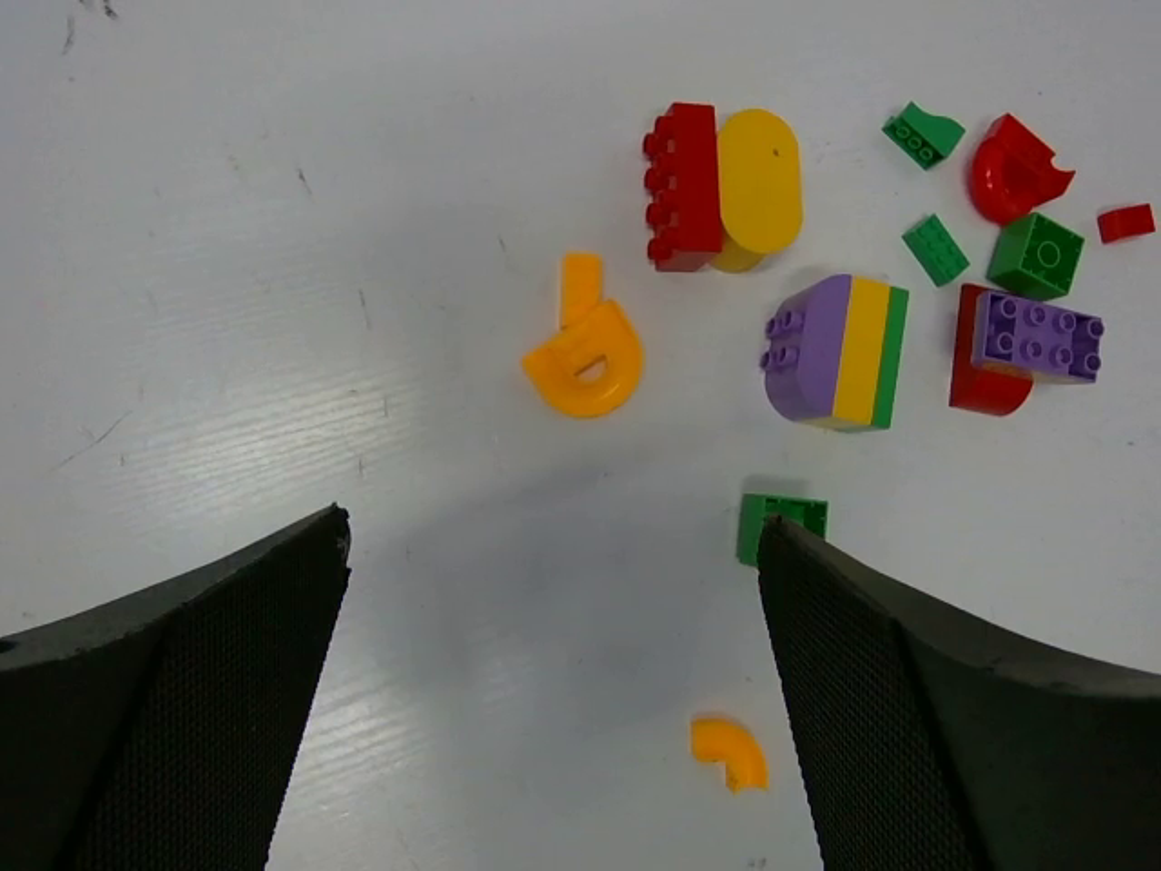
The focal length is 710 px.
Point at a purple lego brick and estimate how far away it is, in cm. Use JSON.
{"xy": [800, 363], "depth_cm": 30.4}
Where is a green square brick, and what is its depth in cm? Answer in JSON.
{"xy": [929, 240], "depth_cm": 34.7}
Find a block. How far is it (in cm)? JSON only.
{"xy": [1038, 253], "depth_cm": 34.3}
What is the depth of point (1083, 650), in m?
0.364
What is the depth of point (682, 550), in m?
0.320
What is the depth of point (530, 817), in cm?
30.1
